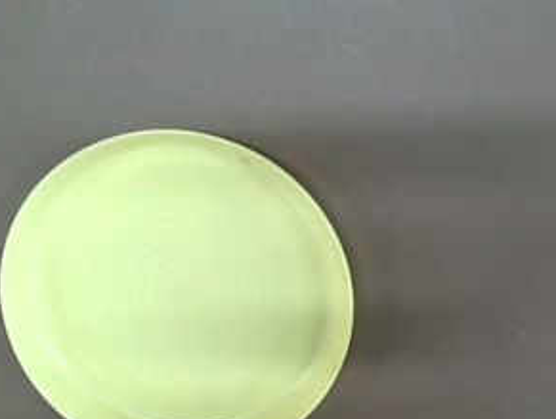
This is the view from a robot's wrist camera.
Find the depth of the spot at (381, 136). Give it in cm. 38.4
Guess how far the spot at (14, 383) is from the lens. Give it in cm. 42.7
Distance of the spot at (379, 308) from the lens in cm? 40.3
